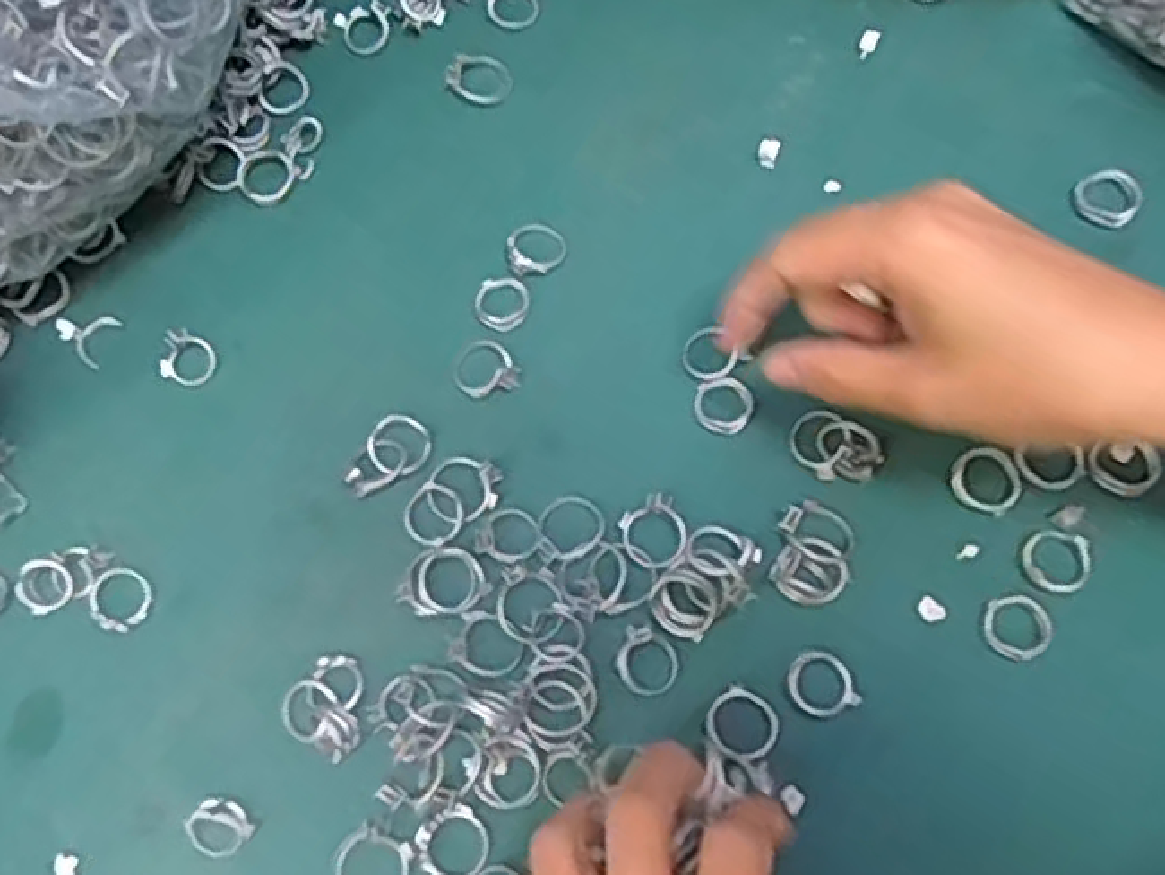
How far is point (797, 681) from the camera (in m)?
0.336
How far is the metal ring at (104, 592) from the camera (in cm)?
35.9
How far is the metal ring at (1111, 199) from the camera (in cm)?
39.2
